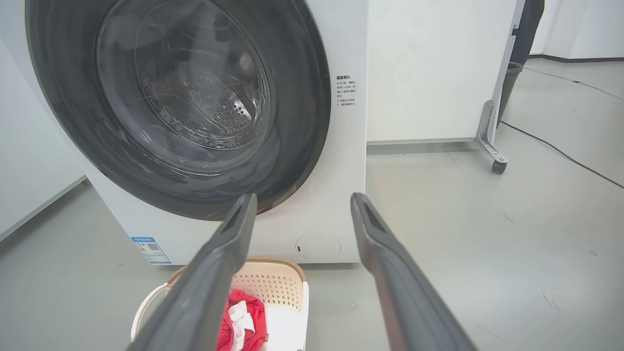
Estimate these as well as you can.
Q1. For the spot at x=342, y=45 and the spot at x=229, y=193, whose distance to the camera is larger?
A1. Of the spot at x=342, y=45 and the spot at x=229, y=193, the one sitting further away is the spot at x=229, y=193.

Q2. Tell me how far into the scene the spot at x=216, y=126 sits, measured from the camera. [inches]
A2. The spot at x=216, y=126 sits 19.3 inches from the camera.

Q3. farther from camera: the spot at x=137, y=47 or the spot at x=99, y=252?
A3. Looking at the spot at x=137, y=47 and the spot at x=99, y=252, the one further back is the spot at x=99, y=252.

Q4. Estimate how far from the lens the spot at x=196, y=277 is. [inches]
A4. The camera is separated from the spot at x=196, y=277 by 2.7 inches.

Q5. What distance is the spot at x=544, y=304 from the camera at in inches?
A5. The depth of the spot at x=544, y=304 is 19.9 inches.

